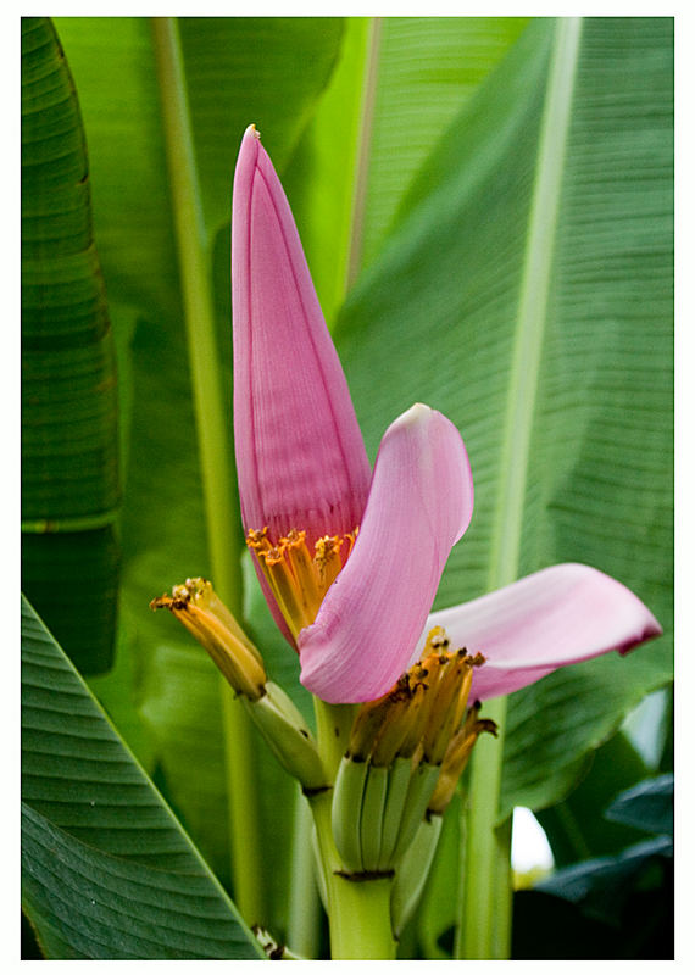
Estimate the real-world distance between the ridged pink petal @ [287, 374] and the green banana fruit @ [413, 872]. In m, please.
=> Close to 0.153 m.
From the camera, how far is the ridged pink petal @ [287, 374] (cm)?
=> Looks like 38.7 cm.
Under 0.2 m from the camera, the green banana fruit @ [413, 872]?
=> nope
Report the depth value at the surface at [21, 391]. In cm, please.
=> 49.5 cm, roughly.
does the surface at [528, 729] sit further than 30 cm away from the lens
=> yep
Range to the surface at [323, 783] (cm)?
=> Estimated at 39.7 cm.
